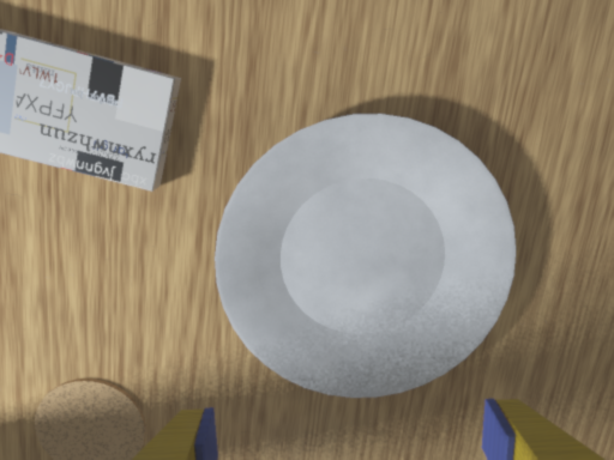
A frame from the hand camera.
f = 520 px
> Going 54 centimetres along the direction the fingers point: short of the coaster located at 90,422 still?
no
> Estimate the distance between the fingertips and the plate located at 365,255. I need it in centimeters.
25.4 centimetres
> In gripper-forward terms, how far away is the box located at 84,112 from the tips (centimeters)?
23.3 centimetres
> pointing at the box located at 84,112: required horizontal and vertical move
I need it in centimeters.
15.5 centimetres to the left and 6.9 centimetres up
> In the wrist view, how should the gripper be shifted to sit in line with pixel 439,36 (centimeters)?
8.0 centimetres to the right and 11.7 centimetres up
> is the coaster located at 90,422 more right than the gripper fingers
no
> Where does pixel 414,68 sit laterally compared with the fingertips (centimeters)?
6.4 centimetres to the right
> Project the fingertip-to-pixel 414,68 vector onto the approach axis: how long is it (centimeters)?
25.3 centimetres
